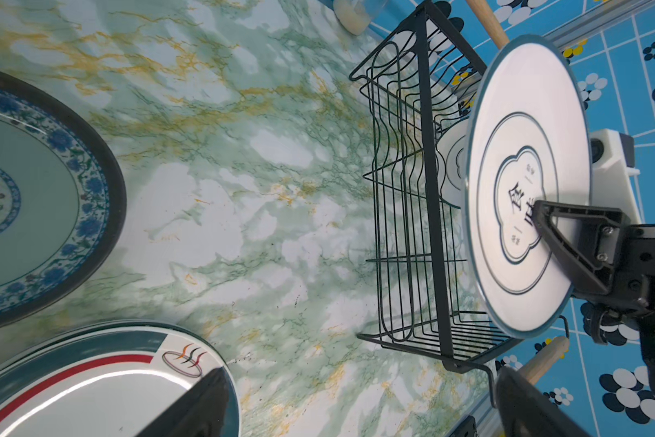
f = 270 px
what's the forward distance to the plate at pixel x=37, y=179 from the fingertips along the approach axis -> 11.3 centimetres.
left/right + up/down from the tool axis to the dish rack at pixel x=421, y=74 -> Right by 7.8 centimetres and up by 9.3 centimetres.
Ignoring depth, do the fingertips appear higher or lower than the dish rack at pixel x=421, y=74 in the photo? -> Lower.
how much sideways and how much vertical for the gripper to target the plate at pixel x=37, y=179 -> Left by 21.2 centimetres and up by 3.2 centimetres.
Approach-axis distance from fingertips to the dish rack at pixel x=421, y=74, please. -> 31.2 centimetres.
